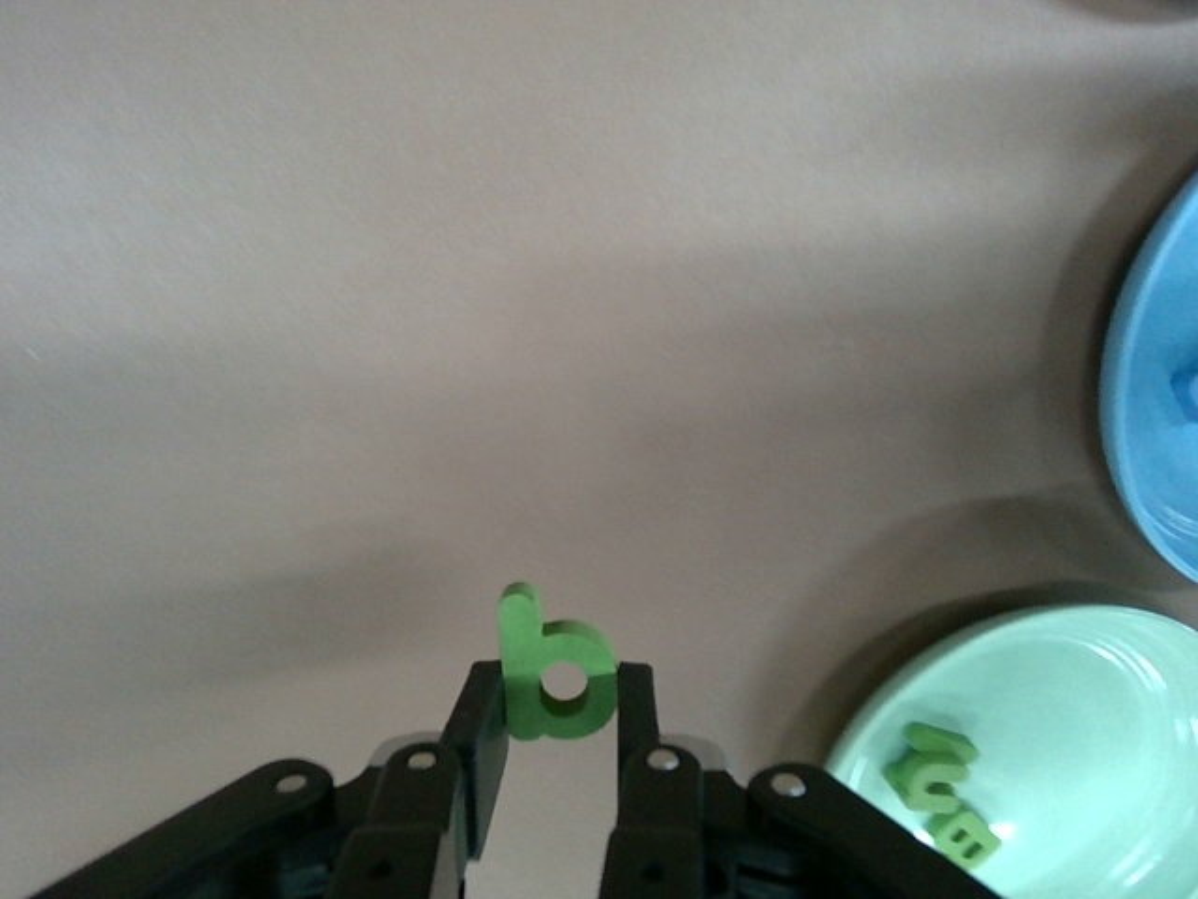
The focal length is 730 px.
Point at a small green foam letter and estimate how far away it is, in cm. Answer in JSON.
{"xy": [534, 645], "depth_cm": 15.2}
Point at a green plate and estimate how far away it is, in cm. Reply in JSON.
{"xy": [1075, 701], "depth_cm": 30.8}
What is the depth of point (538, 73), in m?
0.219
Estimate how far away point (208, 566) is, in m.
0.245
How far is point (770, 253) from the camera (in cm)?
24.3
